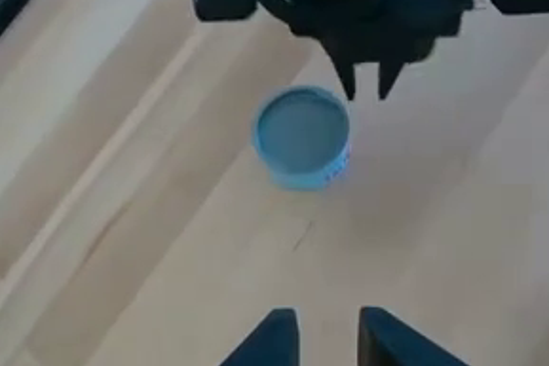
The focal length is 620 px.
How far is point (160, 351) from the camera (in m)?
0.42
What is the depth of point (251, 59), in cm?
46.8
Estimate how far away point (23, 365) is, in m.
0.43
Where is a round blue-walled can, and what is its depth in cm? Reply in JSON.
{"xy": [302, 124], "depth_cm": 41.8}
